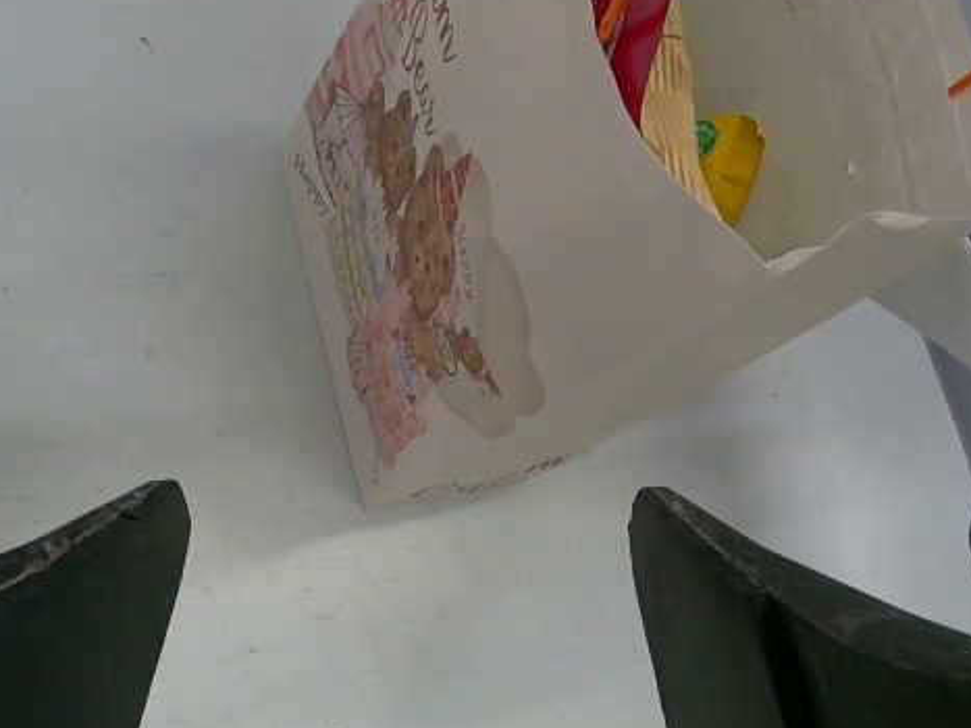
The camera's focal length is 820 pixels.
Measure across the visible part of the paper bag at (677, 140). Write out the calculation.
True size ≈ 30.4 cm
Opposite edges: (298, 233), (962, 72)
Apparent size = √((962 − 298)² + (233 − 72)²) = 683 px
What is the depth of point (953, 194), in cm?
25.8
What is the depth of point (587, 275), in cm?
22.8
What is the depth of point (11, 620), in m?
0.091
